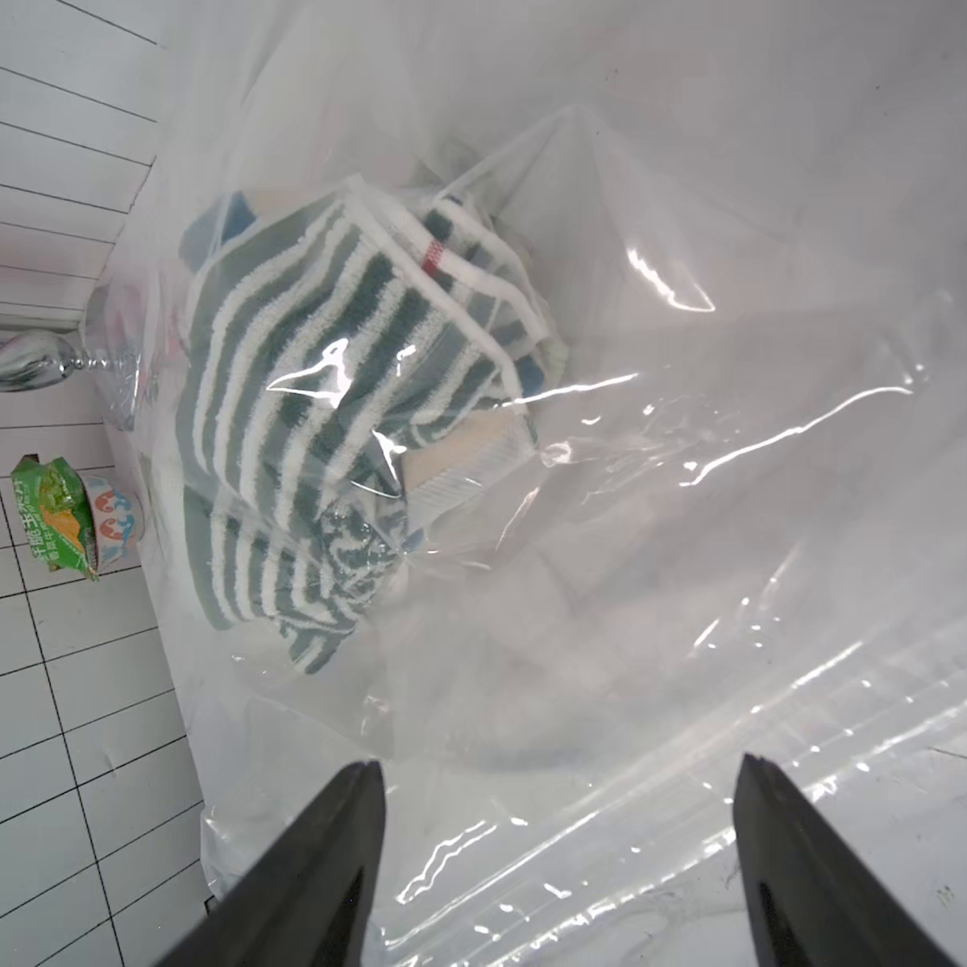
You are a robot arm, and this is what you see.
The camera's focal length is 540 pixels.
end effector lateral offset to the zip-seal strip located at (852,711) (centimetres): 11.7 to the right
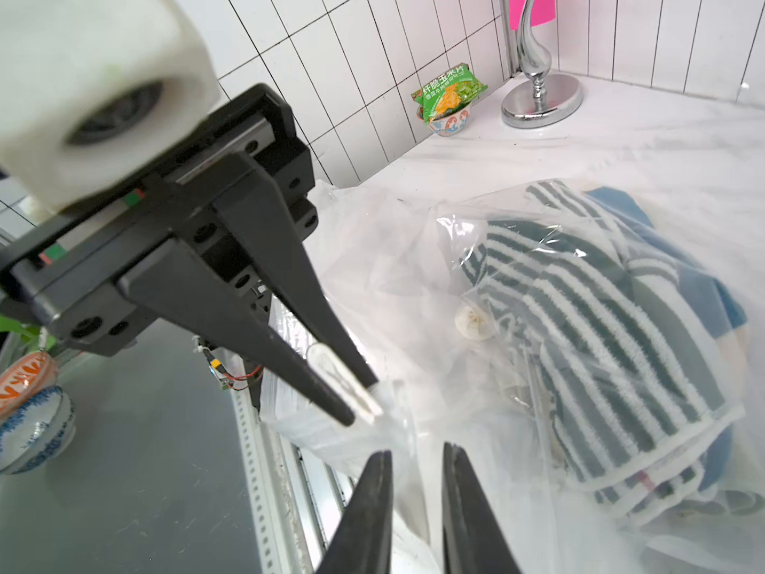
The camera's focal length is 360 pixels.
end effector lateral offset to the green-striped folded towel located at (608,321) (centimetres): 14.2 to the right
